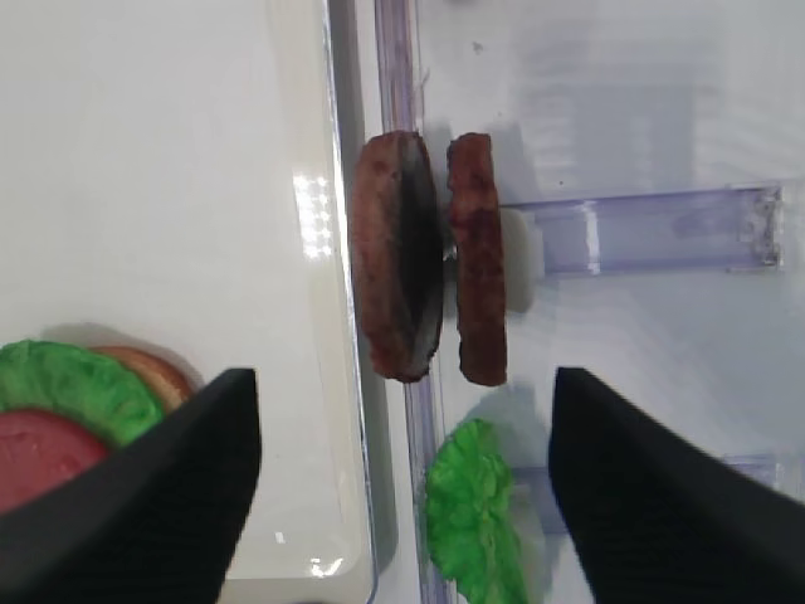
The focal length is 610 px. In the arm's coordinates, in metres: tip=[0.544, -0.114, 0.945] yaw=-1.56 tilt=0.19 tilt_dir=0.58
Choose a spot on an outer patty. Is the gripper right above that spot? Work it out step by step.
Outer patty: at (395, 213)
Going straight down, the gripper lands at: (430, 297)
Offset right in the image ≈ -0.011 m
Offset up in the image ≈ 0.030 m
Image right, in the arm's axes = (cos(yaw), sin(yaw)) = (cos(-1.56), sin(-1.56)) = (0.011, -1.000)
Image up, in the arm's axes = (-sin(yaw), cos(yaw)) = (1.000, 0.011)
Move = offset right × image right + offset up × image up = -0.011 × (0.011, -1.000) + 0.030 × (1.000, 0.011) = (0.030, 0.011) m
Target = tip + move = (0.544, -0.114) + (0.030, 0.011) = (0.574, -0.103) m
Distance to move = √(0.030² + 0.011²) = 0.032 m
Lined up (within 0.02 m)? 0.032 ≥ 0.02, so no
